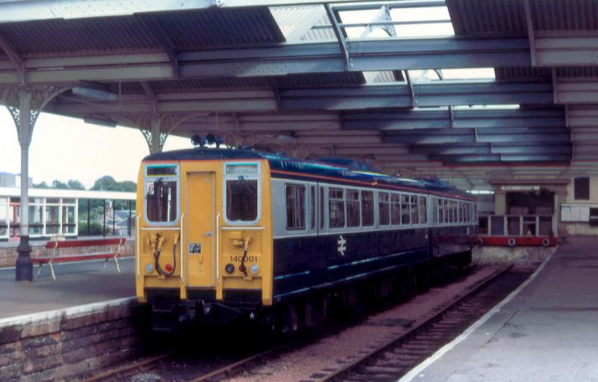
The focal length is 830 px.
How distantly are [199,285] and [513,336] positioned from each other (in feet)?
14.2

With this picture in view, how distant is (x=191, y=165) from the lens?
38.2 feet

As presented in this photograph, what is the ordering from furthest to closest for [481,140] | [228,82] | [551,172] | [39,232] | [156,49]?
[551,172], [39,232], [481,140], [228,82], [156,49]

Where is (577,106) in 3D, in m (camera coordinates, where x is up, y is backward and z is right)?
(2.18, -21.28, 7.18)

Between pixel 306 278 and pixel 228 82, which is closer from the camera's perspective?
pixel 306 278

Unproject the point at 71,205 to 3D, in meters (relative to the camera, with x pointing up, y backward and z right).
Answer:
(-0.64, -35.09, -9.67)

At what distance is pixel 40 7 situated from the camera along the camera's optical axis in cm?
1355

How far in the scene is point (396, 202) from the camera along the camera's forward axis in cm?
1778

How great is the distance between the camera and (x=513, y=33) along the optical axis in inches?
553

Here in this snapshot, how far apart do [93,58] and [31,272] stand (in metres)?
4.39

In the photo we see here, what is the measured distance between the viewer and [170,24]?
49.5 ft

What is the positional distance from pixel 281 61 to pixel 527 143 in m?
14.9

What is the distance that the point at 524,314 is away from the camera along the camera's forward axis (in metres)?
13.6

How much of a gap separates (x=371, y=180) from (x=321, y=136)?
12.0 m

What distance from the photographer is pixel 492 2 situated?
13.2 meters

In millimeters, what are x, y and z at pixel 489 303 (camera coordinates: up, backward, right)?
(-2599, -19141, 4410)

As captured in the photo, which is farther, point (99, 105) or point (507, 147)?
point (507, 147)

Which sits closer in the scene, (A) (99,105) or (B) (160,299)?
(B) (160,299)

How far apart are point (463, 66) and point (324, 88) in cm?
531

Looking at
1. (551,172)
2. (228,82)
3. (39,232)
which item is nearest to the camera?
(228,82)

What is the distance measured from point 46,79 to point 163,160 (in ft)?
19.5

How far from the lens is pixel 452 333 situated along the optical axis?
1435 cm

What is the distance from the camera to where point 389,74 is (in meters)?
22.0
